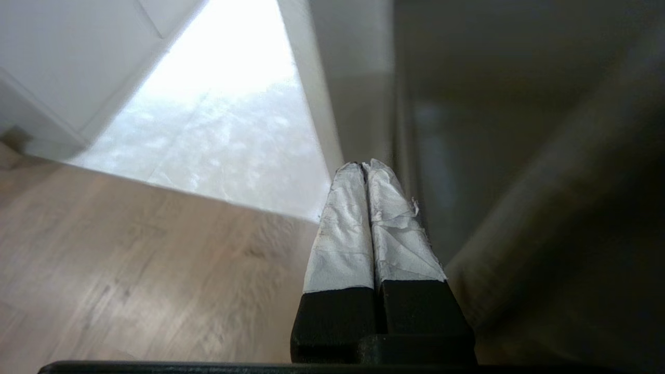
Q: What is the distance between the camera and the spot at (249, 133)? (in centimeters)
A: 114.6 centimeters
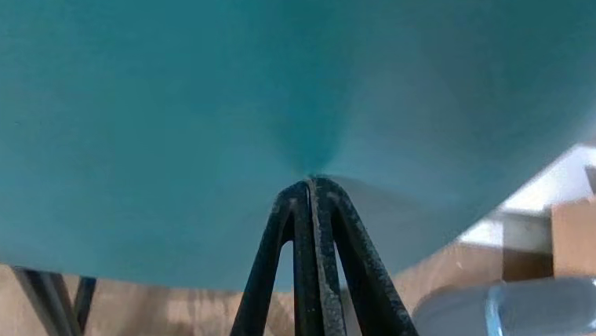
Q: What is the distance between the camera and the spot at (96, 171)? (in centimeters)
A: 15.2 centimeters
